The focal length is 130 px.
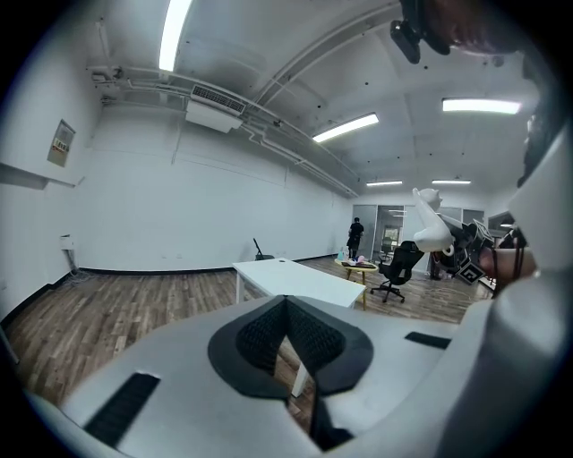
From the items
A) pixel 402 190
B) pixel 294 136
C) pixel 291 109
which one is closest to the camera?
pixel 291 109

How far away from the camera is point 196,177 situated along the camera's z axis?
223.1 cm

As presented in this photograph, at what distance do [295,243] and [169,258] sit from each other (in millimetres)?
3120

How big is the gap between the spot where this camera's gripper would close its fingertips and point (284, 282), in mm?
832

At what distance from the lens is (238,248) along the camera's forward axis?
9.487 feet

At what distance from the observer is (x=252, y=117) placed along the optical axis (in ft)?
7.14

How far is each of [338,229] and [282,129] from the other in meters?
4.49

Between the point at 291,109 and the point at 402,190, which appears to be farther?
the point at 402,190

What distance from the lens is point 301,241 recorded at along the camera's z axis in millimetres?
4165

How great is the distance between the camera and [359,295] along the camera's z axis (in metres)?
0.77

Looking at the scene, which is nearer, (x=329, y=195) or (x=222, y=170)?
(x=222, y=170)

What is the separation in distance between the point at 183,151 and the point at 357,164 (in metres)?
5.55

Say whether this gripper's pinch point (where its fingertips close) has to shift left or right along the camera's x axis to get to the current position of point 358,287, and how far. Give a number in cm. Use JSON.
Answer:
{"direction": "right", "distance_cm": 52.2}

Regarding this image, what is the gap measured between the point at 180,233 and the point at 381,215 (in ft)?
21.47

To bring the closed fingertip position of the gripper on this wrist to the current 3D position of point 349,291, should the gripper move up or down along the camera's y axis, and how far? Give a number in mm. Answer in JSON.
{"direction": "down", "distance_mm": 365}

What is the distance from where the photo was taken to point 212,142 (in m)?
2.32

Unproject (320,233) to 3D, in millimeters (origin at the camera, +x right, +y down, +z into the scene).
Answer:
(1266, 190, 4787)

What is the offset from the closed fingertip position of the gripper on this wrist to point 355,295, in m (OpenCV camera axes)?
(0.435, 0.367, 0.631)

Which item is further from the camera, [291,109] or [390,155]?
[390,155]

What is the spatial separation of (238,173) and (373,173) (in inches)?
204.97

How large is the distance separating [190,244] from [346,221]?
19.860 feet

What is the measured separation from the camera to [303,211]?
4.15 m

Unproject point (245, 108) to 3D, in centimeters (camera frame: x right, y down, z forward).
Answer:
(-74.5, -229.5, 202.9)

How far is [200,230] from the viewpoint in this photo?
7.785 ft

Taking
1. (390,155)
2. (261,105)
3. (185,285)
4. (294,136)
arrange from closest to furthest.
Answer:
(185,285), (261,105), (294,136), (390,155)

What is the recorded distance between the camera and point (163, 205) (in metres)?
1.90

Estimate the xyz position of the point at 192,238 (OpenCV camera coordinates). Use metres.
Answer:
(-1.757, 0.185, 2.274)
